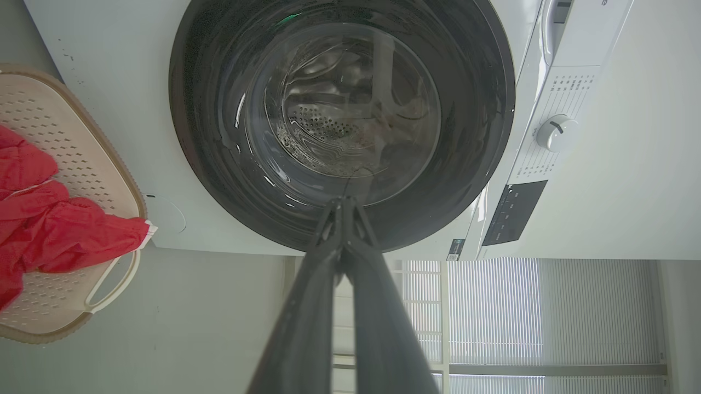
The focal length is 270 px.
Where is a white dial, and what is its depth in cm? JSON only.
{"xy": [558, 129], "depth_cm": 40.4}
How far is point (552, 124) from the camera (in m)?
0.404
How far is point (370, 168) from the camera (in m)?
0.510
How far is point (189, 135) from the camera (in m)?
0.413
